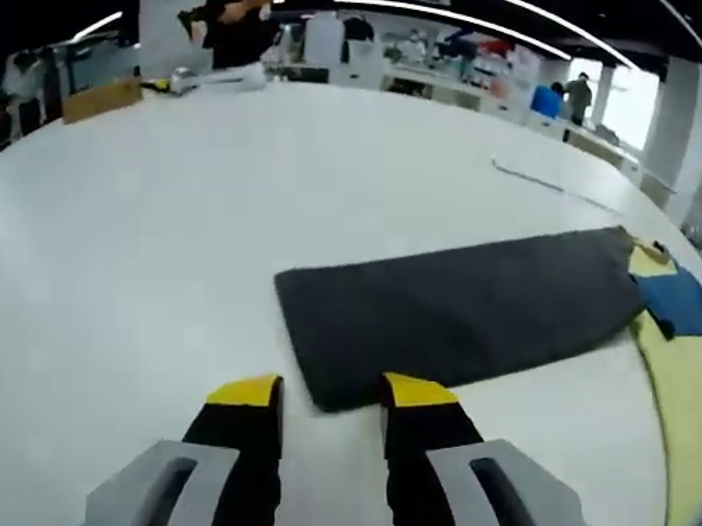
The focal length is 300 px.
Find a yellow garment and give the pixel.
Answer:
(694, 398)

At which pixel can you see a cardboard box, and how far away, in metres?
(100,99), 0.591 metres

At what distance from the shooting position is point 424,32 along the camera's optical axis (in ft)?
13.76

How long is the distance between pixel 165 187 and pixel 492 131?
72.0 centimetres

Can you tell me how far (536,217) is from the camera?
29.6cm

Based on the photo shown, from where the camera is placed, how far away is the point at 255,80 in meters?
0.73

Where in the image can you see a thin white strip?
(527, 176)

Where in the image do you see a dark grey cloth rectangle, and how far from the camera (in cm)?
(464, 308), 17.7 cm

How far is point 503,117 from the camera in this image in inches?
73.87

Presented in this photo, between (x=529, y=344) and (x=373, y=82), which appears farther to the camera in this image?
(x=373, y=82)

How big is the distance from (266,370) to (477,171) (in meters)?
0.38

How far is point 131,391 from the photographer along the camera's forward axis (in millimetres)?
107

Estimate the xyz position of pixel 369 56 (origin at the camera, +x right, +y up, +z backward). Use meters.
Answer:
(0.178, 1.627, -1.920)

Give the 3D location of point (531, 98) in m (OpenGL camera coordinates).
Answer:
(1.500, 1.312, -1.795)

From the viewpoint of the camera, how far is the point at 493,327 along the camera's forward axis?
0.17 m

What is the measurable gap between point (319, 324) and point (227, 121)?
20.29 inches

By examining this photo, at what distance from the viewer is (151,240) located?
7.86 inches

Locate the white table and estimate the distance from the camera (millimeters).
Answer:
[123, 245], 191 millimeters

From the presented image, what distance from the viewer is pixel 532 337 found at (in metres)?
0.16

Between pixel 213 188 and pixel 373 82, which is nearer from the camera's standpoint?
pixel 213 188
